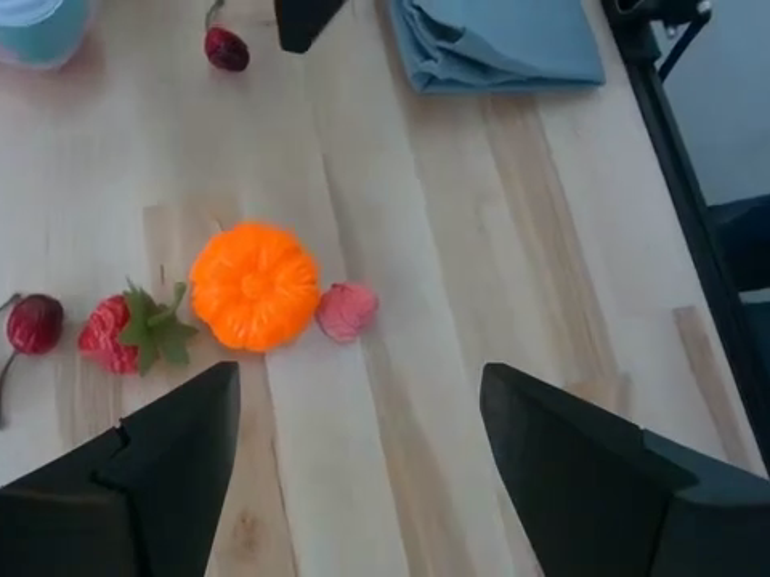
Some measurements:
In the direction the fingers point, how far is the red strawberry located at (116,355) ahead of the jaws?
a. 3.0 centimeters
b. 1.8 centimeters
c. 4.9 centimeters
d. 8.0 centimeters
d
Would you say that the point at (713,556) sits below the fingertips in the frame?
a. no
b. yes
b
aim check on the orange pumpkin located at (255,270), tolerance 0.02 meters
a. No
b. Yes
a
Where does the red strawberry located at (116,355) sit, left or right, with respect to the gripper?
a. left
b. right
a
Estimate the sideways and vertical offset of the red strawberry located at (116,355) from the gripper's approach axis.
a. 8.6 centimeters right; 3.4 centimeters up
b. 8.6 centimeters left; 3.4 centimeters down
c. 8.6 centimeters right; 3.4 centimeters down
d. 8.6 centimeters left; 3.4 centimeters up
b
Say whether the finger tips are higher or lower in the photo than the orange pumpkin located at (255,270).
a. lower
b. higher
a
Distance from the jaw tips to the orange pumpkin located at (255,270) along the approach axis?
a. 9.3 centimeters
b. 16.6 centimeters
a
